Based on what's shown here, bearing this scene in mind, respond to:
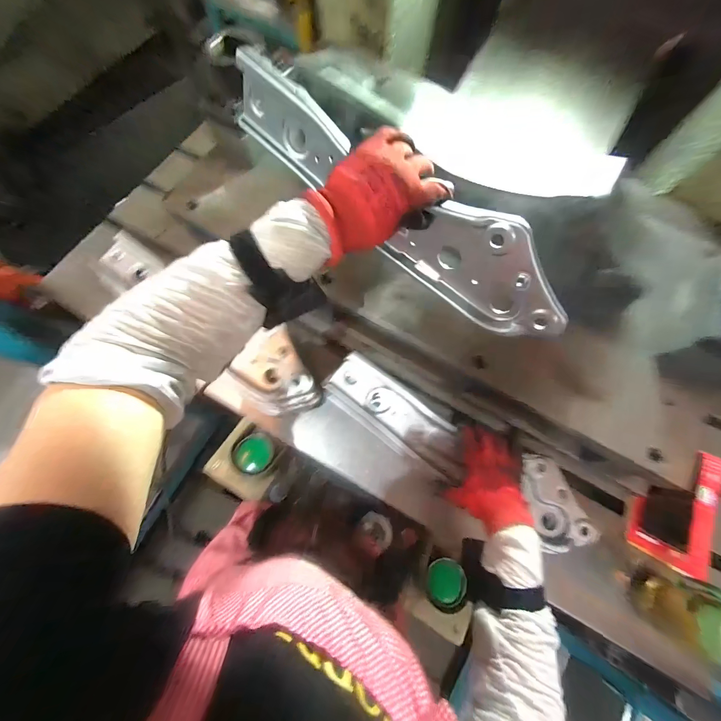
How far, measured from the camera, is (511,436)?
457 mm

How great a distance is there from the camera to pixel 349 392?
500 mm

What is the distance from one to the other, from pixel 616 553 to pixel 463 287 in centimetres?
50.1

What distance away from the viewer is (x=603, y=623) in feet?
1.575

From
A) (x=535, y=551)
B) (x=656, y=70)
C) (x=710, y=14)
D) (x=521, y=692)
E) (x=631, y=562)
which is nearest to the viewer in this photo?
(x=521, y=692)

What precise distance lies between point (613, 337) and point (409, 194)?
1.251 feet

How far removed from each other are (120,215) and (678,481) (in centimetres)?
102.7

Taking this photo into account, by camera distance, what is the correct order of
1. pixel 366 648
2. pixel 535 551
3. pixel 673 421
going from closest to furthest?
1. pixel 366 648
2. pixel 535 551
3. pixel 673 421

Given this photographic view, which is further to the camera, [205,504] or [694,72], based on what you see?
[205,504]

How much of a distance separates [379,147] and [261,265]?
0.464ft

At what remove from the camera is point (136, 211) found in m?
0.636

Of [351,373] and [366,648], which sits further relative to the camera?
[351,373]

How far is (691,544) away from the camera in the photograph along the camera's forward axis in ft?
1.539

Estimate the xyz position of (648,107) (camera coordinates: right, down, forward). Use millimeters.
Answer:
(710, -622, 757)

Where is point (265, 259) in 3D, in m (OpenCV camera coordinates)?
(-0.078, -0.083, 0.254)

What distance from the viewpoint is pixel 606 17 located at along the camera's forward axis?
2.406ft

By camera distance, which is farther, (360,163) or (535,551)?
(535,551)

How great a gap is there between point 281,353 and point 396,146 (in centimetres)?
31.1

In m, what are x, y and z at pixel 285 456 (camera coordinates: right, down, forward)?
(-0.149, 0.190, 0.611)

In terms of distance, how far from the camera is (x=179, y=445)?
1.263 m

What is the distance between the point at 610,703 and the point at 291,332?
40.50 inches

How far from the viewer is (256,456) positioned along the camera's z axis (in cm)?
66.1

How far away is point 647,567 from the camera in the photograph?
18.05 inches
